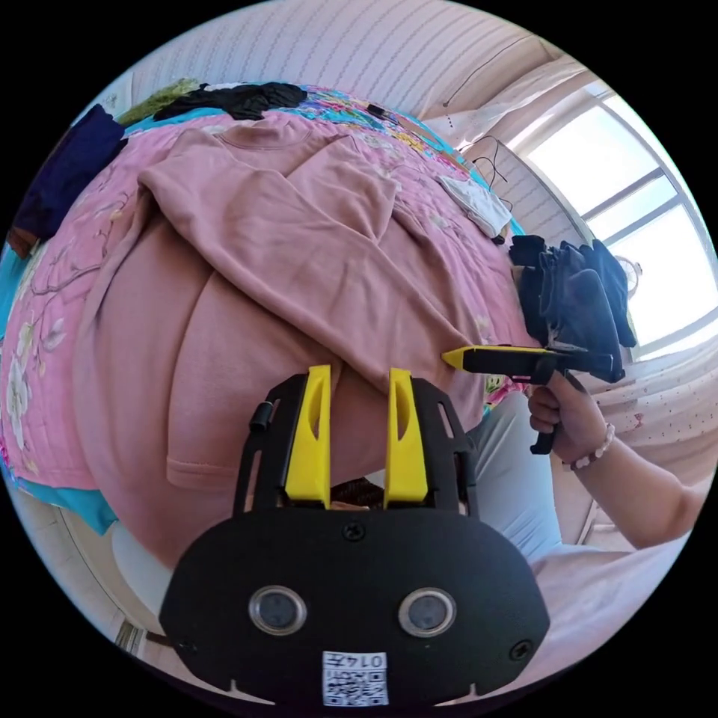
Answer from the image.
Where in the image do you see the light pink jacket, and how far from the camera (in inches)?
(x=247, y=277), 7 in
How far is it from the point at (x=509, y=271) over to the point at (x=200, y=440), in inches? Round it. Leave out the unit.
31
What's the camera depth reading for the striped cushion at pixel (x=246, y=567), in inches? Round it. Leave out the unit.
striped cushion not visible
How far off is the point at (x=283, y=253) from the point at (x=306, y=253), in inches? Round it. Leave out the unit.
1
